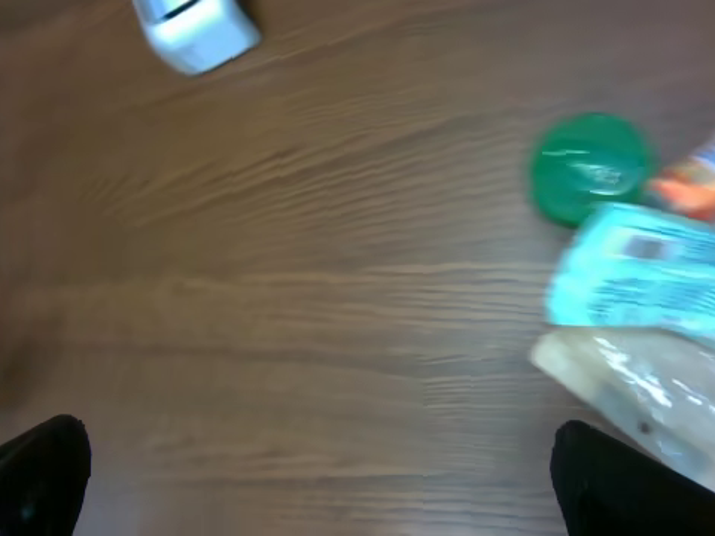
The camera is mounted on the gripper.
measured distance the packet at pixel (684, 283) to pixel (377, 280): 216 millimetres
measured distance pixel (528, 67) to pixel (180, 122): 357 millimetres
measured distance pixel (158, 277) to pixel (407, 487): 332 millimetres
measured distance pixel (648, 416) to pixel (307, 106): 368 millimetres
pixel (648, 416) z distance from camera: 317 millimetres
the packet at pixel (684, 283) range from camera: 266 millimetres
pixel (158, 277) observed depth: 517 millimetres
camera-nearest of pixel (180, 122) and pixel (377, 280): pixel (377, 280)
